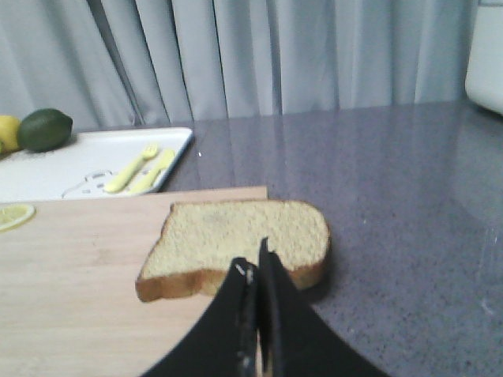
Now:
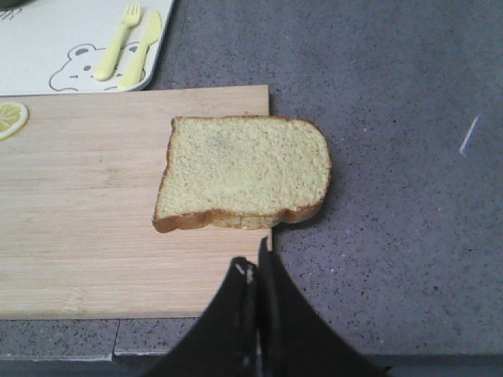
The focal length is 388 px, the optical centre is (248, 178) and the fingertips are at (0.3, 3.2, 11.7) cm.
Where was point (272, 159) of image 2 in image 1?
[268, 229]
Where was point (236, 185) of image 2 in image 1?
[230, 249]
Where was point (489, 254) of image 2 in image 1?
out of view
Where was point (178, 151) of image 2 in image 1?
[174, 226]
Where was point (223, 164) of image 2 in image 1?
[218, 234]
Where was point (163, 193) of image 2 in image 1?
[151, 258]
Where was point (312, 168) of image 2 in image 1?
[309, 236]
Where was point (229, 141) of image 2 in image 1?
[225, 218]
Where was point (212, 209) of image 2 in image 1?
[201, 268]
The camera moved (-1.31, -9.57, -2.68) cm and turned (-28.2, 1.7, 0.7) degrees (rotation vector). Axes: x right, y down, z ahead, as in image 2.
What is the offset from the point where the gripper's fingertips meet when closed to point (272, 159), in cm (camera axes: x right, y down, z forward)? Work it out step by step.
Same point in image 1: (268, 229)
Lens distortion: small
With the camera's turn undone = (268, 229) rotated by (28.2, -1.7, -0.7) degrees = (257, 31)
Parallax in y = 31 - 159 = -128 px
Pixels from centre = 31 - 178 = -147 px
Depth = (focal length · move down - pixels from centre · move ahead) / parallax = (388 · (-9.57) - (-147) · (-2.68)) / (-128) = (-3713.16 - 393.96) / (-128) = -4107.12 / (-128) = 32.1 cm
Right of the camera = (x - centre x) · depth / focal length = (272 - 248) · 32.1 / 388 = 2.0 cm
Down from the camera = (y - centre y) · depth / focal length = (159 - 178) · 32.1 / 388 = -1.6 cm
Offset = (right, down, depth) - fingertips = (2.0, -1.6, 32.1) - (0.3, 3.2, 11.7) = (1.7, -4.8, 20.4) cm
Between the fingers? no
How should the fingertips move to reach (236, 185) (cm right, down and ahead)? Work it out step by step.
Same point in image 1: (230, 249)
Lens distortion: small
With the camera's turn undone = (230, 249) rotated by (28.2, -1.7, -0.7) degrees = (217, 53)
Parallax in y = 53 - 185 = -132 px
Pixels from centre = 53 - 178 = -125 px
Depth = (focal length · move down - pixels from centre · move ahead) / parallax = (388 · (-9.57) - (-125) · (-2.68)) / (-132) = (-3713.16 - 335) / (-132) = -4048.16 / (-132) = 30.7 cm
Right of the camera = (x - centre x) · depth / focal length = (236 - 248) · 30.7 / 388 = -0.9 cm
Down from the camera = (y - centre y) · depth / focal length = (185 - 178) · 30.7 / 388 = 0.6 cm
Offset = (right, down, depth) - fingertips = (-0.9, 0.6, 30.7) - (0.3, 3.2, 11.7) = (-1.2, -2.6, 19.0) cm
Between the fingers? no
